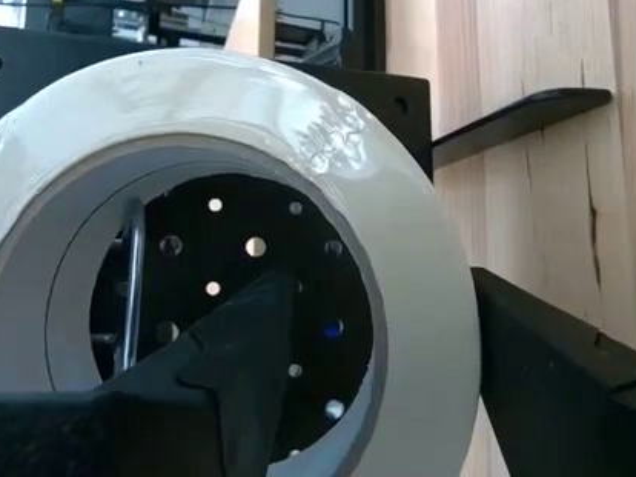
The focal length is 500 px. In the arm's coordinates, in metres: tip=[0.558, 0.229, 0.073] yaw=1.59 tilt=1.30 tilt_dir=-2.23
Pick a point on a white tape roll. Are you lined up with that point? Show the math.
White tape roll: at (414, 233)
Spot straight below the gripper: (386, 292)
Gap right in the picture ≈ 0.026 m
Gap up in the picture ≈ 0.006 m
Picture right, in the arm's axes = (cos(yaw), sin(yaw)) = (cos(1.59), sin(1.59)) = (-0.019, 1.000)
Picture up, in the arm's axes = (-sin(yaw), cos(yaw)) = (-1.000, -0.019)
Move = gap right · picture right + gap up · picture up = 0.026 · (-0.019, 1.000) + 0.006 · (-1.000, -0.019) = (-0.006, 0.026) m
New position = tip + move = (0.558, 0.229) + (-0.006, 0.026) = (0.552, 0.255) m
Distance to move = √((-0.006)² + 0.026²) = 0.027 m
Lined up (within 0.02 m)? 0.027 ≥ 0.02, so no
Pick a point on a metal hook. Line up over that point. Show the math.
Metal hook: at (132, 294)
Spot straight below the gripper: (386, 292)
Gap right in the picture ≈ -0.040 m
Gap up in the picture ≈ 0.002 m
Picture right, in the arm's axes = (cos(yaw), sin(yaw)) = (cos(1.59), sin(1.59)) = (-0.019, 1.000)
Picture up, in the arm's axes = (-sin(yaw), cos(yaw)) = (-1.000, -0.019)
Move = gap right · picture right + gap up · picture up = -0.040 · (-0.019, 1.000) + 0.002 · (-1.000, -0.019) = (-0.001, -0.040) m
New position = tip + move = (0.558, 0.229) + (-0.001, -0.040) = (0.557, 0.189) m
Distance to move = √((-0.001)² + (-0.040)²) = 0.040 m
Lined up before the move (within 0.02 m)? 0.040 ≥ 0.02, so no
